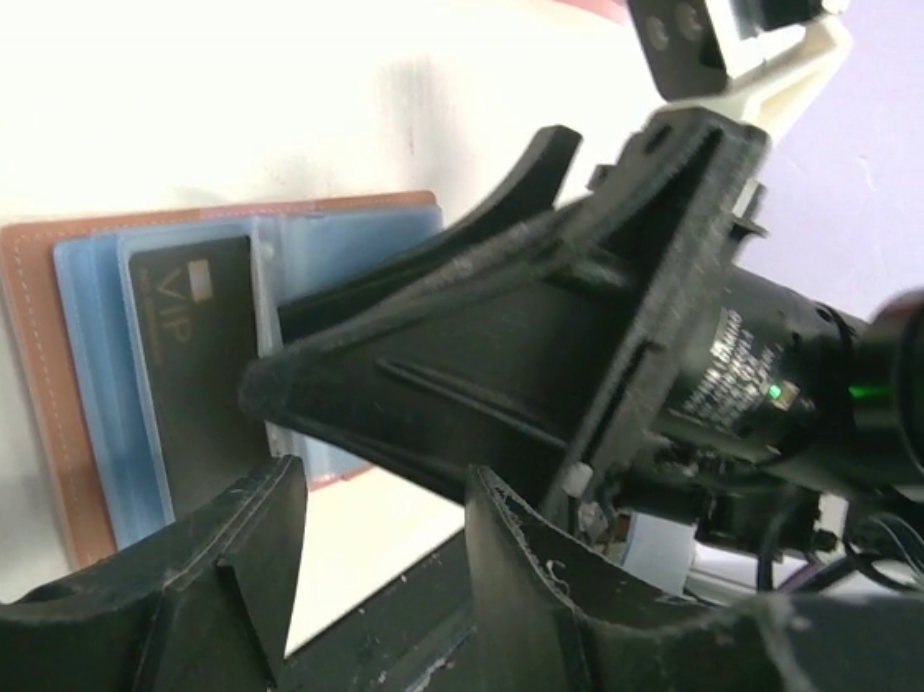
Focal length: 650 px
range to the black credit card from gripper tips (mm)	82
